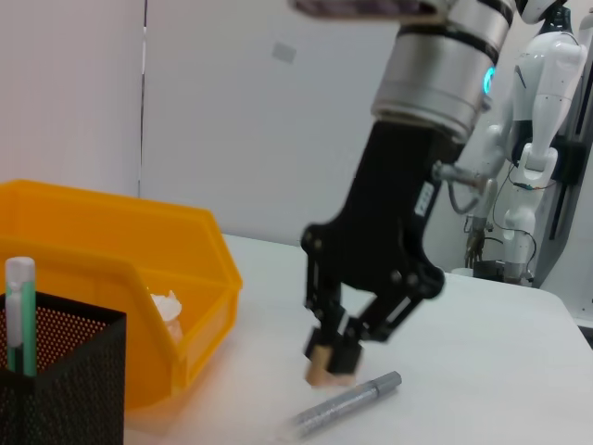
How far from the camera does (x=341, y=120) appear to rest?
2.529 feet

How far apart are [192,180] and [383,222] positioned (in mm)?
556

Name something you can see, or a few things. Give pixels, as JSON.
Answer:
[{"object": "small tan eraser", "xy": [321, 368]}]

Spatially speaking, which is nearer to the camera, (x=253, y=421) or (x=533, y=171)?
(x=253, y=421)

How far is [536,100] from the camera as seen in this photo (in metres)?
1.740

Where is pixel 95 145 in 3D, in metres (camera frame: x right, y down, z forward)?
(-0.244, -0.100, 0.714)

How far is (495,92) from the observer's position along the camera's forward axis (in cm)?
236.0

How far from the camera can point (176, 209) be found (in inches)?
18.84

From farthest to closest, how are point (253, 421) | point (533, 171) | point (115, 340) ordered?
point (533, 171) > point (253, 421) > point (115, 340)

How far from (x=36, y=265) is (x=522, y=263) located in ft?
5.490

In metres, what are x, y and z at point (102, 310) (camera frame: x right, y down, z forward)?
(-0.101, 0.046, 0.307)

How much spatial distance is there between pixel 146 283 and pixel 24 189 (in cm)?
13.6

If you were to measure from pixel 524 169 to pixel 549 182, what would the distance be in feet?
0.674

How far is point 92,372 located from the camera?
27.9 centimetres

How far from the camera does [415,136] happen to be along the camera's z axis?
0.308m

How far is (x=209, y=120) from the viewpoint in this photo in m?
0.804

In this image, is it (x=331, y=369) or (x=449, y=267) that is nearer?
(x=331, y=369)

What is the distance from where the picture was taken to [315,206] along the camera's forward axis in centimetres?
80.6
